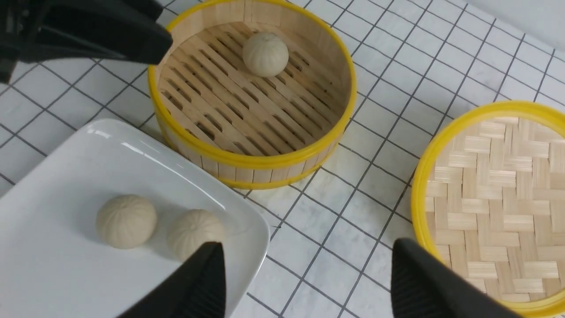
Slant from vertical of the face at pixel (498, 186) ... 66°
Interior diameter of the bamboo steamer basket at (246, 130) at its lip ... 202 millimetres
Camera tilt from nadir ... 28°
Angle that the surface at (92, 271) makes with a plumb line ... 89°
